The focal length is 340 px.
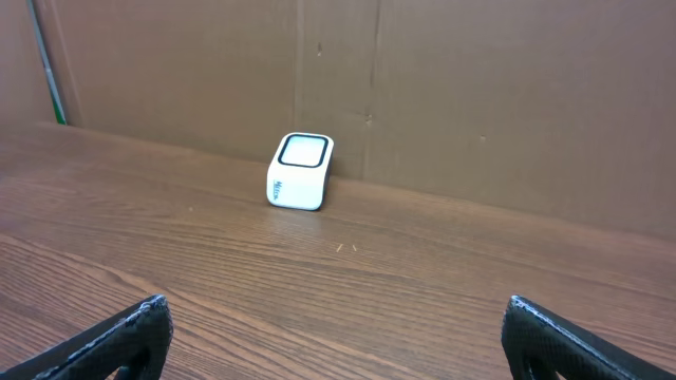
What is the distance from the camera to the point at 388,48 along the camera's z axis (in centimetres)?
56.3

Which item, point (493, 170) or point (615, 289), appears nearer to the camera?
point (615, 289)

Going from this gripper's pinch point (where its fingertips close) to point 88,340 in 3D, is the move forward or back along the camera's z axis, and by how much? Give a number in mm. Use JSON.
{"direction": "back", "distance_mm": 28}

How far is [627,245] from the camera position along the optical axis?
49.9cm

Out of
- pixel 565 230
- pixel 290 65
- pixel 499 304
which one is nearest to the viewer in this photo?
pixel 499 304

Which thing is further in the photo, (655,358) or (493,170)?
(493,170)

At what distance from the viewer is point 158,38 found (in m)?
0.716

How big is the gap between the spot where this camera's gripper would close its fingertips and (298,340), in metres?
0.245

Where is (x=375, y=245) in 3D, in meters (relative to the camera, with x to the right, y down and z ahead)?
(0.055, 0.077, 0.463)

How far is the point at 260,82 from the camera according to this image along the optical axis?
2.190ft

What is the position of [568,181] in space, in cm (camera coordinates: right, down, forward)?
(37.3, -1.1, 54.2)

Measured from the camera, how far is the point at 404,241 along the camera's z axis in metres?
0.475

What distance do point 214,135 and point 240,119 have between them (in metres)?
0.082

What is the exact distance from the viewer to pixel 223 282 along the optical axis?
1.238 feet

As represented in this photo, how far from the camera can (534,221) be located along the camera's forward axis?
21.67 inches

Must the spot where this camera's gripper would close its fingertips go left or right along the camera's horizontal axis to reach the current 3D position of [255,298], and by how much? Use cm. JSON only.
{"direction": "left", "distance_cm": 8.3}

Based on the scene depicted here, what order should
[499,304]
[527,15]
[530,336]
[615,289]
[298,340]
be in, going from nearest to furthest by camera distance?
1. [530,336]
2. [298,340]
3. [499,304]
4. [615,289]
5. [527,15]

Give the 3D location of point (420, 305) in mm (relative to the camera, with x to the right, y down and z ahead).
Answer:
(92, 125, 363)

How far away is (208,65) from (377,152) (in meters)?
0.389

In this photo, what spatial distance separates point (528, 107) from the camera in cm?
52.3

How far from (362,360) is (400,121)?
413 mm

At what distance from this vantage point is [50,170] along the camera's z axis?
0.620m

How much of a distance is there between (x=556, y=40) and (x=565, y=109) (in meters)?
0.100

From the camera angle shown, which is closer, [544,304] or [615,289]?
[544,304]

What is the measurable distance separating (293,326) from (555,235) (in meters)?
0.420

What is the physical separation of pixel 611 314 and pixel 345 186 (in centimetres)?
41.0

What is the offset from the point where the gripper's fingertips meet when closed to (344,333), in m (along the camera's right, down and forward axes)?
(0.010, 0.103, 0.230)
